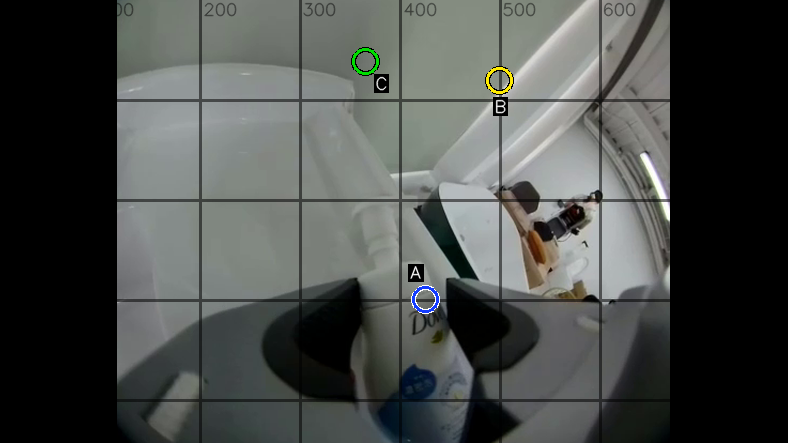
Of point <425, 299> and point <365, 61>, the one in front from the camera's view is point <425, 299>.
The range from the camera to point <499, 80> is 46.3 cm.
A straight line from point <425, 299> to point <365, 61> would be 41.7 cm long.
